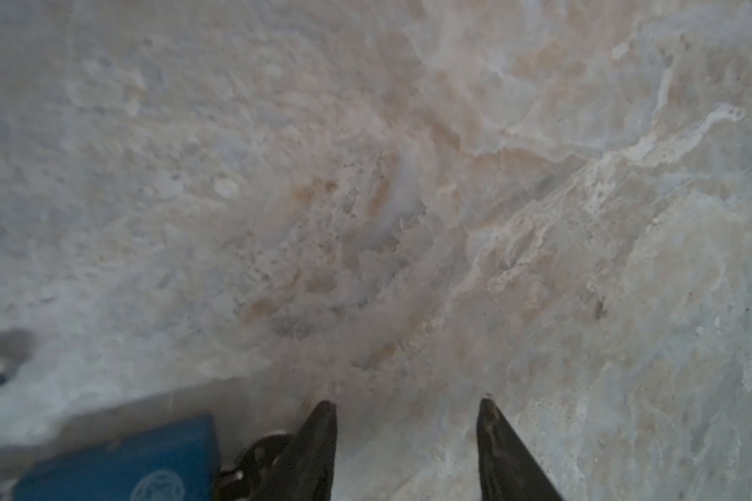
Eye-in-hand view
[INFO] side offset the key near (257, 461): left 0.037 metres
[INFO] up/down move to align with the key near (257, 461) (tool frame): down 0.004 metres
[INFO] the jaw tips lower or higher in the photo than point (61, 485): higher
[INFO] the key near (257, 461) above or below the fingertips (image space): below
